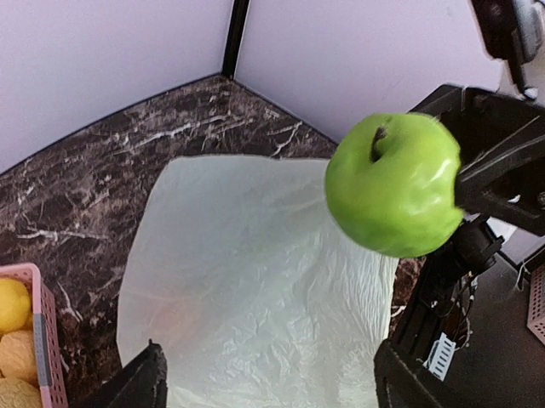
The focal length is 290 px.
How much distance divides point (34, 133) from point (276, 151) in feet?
1.70

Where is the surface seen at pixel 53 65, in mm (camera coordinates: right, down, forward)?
(-402, -265, 409)

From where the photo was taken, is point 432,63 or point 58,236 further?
point 432,63

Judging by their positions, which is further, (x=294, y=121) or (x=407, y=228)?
(x=294, y=121)

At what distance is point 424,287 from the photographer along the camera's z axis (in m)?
0.46

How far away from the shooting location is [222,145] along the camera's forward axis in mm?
582

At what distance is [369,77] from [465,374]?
64.4 cm

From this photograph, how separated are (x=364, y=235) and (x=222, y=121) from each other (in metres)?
0.56

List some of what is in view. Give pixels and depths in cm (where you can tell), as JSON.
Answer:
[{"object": "bag", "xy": [255, 280]}, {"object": "fruit", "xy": [394, 184], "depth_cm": 11.2}]

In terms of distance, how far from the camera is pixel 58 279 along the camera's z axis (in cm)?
33.7

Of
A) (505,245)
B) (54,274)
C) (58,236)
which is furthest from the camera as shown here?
(505,245)

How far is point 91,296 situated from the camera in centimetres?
33.8

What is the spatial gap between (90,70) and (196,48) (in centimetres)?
30.4

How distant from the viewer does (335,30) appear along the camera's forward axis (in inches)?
23.11

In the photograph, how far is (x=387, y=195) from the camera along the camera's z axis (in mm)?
114

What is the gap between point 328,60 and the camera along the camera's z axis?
2.117ft

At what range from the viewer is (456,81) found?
1.565 feet

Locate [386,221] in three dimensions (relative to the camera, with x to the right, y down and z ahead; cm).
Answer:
(5.1, 0.7, 11.6)
